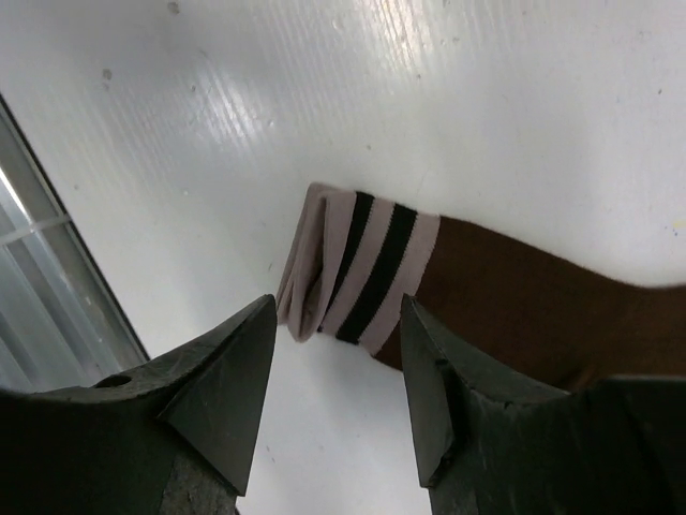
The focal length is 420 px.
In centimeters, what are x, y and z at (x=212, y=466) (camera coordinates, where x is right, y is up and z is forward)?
(-2.8, -4.3, 8.5)

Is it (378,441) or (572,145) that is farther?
(378,441)

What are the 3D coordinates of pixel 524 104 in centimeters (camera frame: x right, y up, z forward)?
(7.2, 6.3, 17.4)

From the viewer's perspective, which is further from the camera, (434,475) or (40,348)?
(40,348)

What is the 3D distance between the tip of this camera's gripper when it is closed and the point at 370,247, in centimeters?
4.4

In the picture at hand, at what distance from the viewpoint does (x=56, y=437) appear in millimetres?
46

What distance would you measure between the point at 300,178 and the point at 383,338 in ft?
0.275

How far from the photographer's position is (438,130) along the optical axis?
0.177m

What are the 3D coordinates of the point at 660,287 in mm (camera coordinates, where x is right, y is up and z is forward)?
(146, -15, 197)

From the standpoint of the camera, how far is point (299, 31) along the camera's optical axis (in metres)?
0.167

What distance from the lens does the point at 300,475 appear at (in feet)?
0.760

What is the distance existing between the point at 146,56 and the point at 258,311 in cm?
12.0

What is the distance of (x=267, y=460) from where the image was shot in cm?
22.9

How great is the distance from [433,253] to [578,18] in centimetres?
10.9

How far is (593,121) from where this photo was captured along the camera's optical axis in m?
0.176

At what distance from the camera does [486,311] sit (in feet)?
0.644

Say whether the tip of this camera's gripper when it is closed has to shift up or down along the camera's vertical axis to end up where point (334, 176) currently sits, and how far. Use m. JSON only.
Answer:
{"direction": "up", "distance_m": 0.053}

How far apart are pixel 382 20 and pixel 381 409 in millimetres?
181

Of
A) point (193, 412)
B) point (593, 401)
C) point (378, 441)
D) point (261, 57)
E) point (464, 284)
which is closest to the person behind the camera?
point (593, 401)

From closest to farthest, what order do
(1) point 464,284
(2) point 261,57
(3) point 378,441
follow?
1. (2) point 261,57
2. (1) point 464,284
3. (3) point 378,441

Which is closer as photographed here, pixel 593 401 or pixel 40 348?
pixel 593 401

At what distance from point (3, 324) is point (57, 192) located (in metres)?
0.074

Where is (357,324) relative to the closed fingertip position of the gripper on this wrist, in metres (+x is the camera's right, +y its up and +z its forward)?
(0.008, -0.014, 0.049)

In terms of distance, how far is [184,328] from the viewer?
20.6cm

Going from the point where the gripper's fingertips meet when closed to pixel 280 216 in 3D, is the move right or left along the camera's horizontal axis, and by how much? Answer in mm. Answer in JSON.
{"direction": "left", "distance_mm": 27}

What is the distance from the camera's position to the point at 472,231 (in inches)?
7.35

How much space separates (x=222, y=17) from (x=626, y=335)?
228 millimetres
